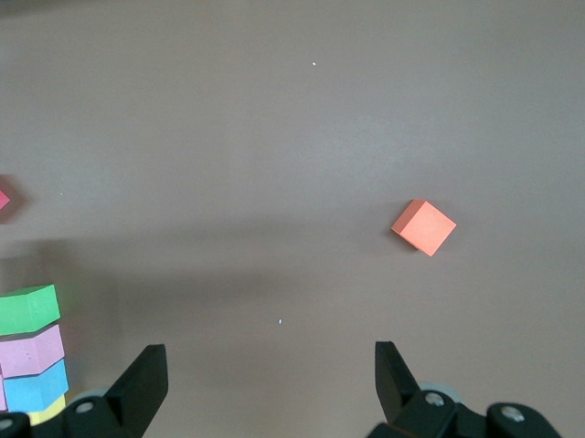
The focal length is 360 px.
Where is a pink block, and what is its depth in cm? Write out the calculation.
Location: (27, 355)
Opposite edges: (26, 334), (36, 373)
Apparent size = sqrt((36 - 26)**2 + (373 - 334)**2) = 40 px
True size ~ 6.5 cm
Distance = focal length * true size / apparent size = 360 * 6.5 / 40 = 58.5 cm
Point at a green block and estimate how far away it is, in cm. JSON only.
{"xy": [29, 307], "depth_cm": 55.6}
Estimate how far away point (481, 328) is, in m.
0.598
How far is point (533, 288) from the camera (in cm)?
58.8
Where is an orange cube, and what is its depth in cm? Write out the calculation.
Location: (421, 225)
Opposite edges: (404, 211), (442, 241)
Apparent size = sqrt((442 - 404)**2 + (241 - 211)**2) = 48 px
True size ~ 7.6 cm
Distance = focal length * true size / apparent size = 360 * 7.6 / 48 = 57.0 cm
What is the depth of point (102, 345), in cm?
62.3
